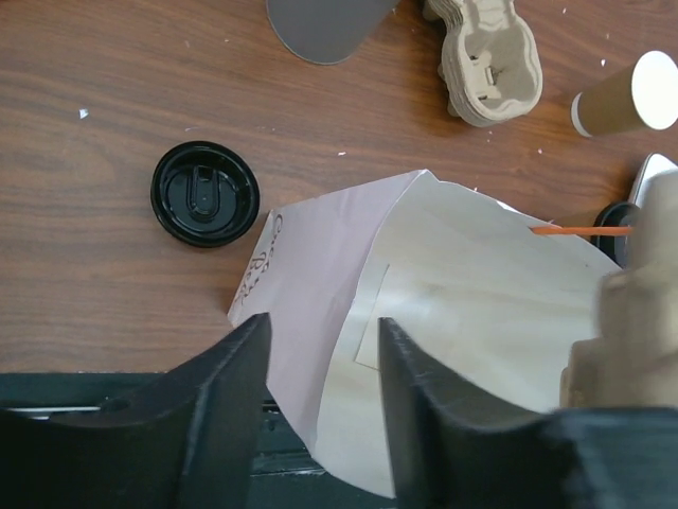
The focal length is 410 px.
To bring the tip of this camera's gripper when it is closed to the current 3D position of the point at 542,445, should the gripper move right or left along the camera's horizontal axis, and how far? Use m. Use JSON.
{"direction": "right", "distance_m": 0.024}

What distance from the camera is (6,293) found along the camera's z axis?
325 mm

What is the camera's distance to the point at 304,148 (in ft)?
1.358

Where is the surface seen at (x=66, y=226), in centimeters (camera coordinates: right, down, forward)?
(-23.2, -2.6, 33.9)

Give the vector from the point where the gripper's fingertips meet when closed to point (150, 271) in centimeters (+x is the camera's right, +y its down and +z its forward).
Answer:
(-16.4, -1.2, 21.6)

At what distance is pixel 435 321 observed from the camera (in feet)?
1.538

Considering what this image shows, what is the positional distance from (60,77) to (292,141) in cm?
19.9

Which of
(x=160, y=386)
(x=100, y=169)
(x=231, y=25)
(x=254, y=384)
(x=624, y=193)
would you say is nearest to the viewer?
(x=160, y=386)

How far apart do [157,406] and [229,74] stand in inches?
14.90

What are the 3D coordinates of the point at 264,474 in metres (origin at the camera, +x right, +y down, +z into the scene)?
(-0.080, 0.212, 0.401)

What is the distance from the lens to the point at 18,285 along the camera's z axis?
32.8 centimetres

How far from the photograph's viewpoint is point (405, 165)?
45.7 cm

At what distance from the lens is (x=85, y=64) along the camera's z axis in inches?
13.47

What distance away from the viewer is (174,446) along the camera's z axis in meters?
0.062

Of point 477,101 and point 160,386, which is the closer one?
point 160,386

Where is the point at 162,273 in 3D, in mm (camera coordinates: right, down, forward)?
(-164, 14, 367)

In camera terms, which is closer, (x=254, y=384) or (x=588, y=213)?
(x=254, y=384)

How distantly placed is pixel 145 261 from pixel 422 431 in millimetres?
356

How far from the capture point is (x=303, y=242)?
0.831 ft

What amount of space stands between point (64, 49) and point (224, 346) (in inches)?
14.11

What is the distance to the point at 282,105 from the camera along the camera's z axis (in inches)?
15.93

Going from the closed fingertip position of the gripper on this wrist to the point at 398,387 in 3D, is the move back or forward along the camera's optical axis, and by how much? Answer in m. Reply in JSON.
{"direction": "back", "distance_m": 0.060}

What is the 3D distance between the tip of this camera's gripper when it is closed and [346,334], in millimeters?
292

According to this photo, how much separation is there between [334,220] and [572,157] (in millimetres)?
474

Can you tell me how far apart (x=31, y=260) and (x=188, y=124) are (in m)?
0.171

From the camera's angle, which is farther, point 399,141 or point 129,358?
point 399,141

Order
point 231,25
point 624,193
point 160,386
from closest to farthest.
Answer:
point 160,386
point 231,25
point 624,193
